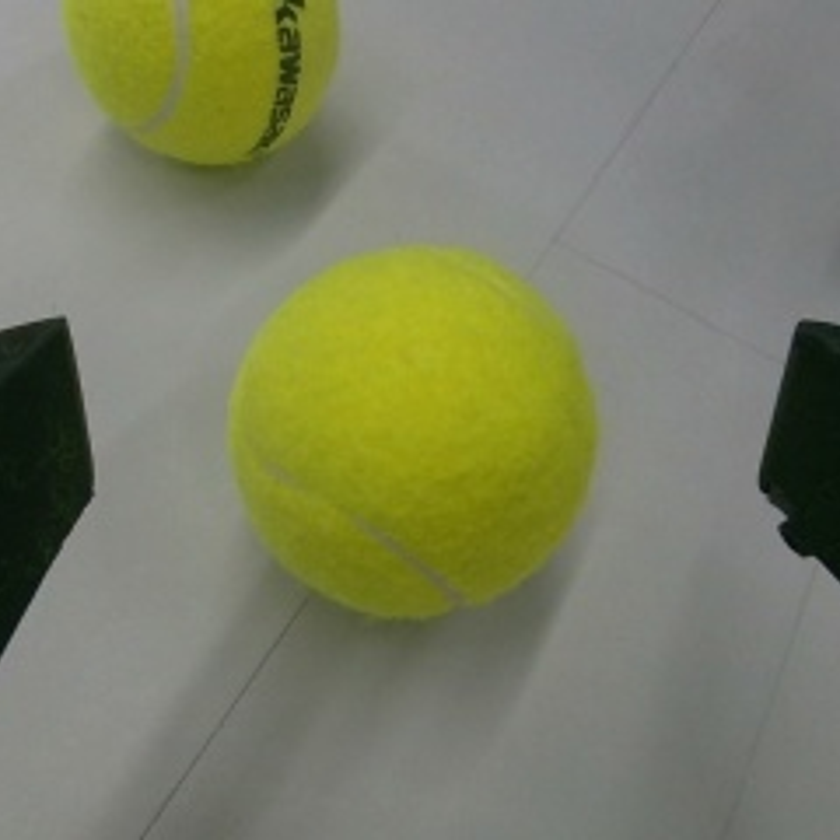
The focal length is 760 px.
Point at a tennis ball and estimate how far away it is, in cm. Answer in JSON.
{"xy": [411, 404], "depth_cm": 11.0}
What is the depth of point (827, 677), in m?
0.160
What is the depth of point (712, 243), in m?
0.218
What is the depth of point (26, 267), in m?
0.191
